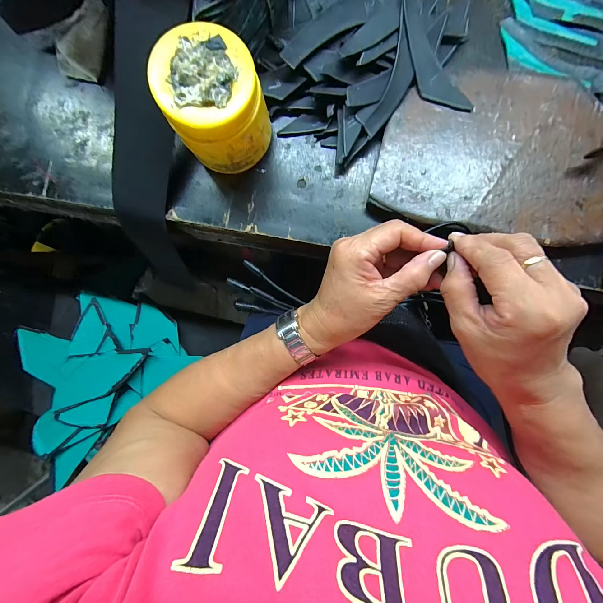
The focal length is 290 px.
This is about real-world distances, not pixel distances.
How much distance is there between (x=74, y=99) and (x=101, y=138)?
2.42 inches

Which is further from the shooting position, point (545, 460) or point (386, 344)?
point (386, 344)

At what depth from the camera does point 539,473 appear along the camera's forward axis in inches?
9.19

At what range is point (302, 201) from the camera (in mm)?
336

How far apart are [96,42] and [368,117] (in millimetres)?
334

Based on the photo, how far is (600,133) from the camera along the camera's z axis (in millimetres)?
293

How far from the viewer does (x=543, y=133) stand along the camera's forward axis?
0.977 ft

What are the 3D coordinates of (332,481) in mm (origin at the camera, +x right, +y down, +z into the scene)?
(18, 103, 165)

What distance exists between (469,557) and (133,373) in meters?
0.517

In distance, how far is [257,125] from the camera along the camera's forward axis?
0.927 ft

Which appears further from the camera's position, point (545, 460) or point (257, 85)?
point (257, 85)

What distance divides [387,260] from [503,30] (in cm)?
31.7

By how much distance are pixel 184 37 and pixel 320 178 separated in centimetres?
17.3

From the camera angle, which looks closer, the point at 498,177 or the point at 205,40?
the point at 205,40

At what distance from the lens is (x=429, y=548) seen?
0.146 m

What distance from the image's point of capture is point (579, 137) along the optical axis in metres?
0.296

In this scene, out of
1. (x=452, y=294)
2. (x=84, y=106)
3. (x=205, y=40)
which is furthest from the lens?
(x=84, y=106)

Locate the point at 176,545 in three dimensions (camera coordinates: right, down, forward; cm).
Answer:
(-6.2, 12.0, 14.1)

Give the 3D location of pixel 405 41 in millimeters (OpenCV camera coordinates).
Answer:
(108, -270, 298)

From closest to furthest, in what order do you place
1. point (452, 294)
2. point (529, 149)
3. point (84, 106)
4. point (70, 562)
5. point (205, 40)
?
point (70, 562)
point (452, 294)
point (205, 40)
point (529, 149)
point (84, 106)

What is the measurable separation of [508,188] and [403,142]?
4.72 inches

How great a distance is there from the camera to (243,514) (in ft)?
0.490

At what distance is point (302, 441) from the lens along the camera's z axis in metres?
0.184
